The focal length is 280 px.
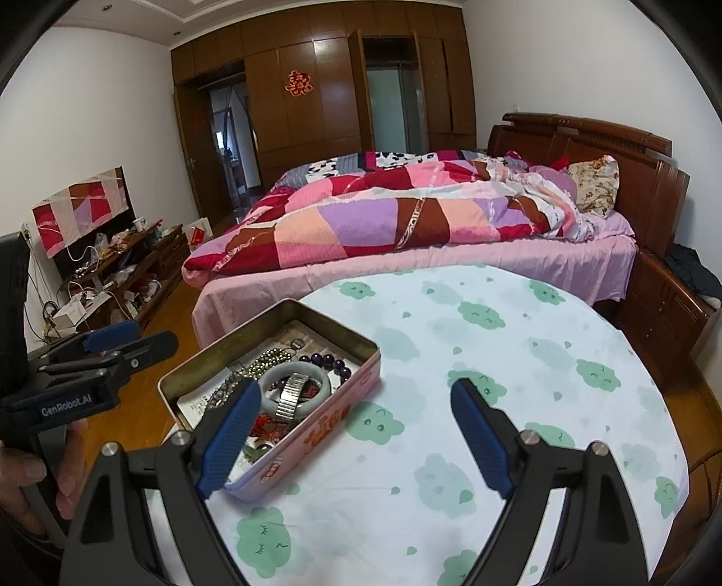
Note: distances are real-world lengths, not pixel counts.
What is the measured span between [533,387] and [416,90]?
134.59 inches

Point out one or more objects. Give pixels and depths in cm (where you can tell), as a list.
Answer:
- cluttered low cabinet (118, 280): 125.7 cm
- pale jade bangle (296, 375)
- wooden nightstand (664, 315)
- pink tin box (315, 432): 22.2 cm

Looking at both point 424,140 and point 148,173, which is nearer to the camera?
point 148,173

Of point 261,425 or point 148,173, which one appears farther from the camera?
point 148,173

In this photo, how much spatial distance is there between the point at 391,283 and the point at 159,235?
212.7 centimetres

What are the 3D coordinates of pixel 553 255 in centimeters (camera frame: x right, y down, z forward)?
(73.5, -19.0, 80.2)

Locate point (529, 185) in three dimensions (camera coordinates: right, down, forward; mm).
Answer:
(845, -581, 1025)

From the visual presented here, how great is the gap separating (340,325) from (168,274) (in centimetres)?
211.7

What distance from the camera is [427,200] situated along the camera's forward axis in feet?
2.940

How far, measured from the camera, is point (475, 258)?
819 mm

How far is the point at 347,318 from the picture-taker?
0.376m

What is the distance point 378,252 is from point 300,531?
30.50 inches

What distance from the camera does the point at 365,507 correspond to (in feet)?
0.592

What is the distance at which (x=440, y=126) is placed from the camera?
8.526 ft

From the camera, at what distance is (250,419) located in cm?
10.1

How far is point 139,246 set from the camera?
1.582 m

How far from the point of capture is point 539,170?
42.99 inches

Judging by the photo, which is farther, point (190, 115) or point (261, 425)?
point (190, 115)
